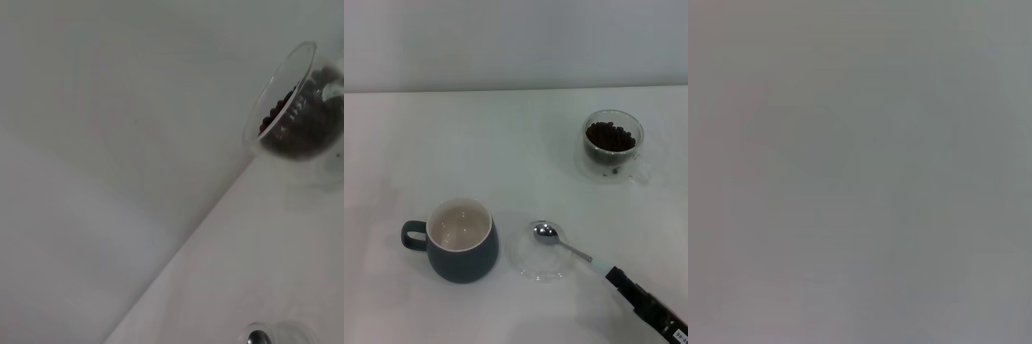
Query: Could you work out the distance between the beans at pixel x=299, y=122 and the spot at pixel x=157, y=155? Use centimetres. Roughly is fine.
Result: 31 cm
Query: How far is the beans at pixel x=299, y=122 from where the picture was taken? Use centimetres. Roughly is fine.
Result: 29 cm
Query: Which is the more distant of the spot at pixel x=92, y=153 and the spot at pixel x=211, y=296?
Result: the spot at pixel x=92, y=153
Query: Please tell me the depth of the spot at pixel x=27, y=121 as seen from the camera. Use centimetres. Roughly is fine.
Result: 58 cm
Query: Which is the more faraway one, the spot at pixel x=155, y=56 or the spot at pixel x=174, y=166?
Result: the spot at pixel x=174, y=166
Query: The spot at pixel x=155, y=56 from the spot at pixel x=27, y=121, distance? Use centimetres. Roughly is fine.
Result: 20 cm
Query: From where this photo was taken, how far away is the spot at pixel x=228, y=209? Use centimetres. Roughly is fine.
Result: 53 cm
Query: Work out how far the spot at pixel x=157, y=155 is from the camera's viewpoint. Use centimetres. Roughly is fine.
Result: 58 cm
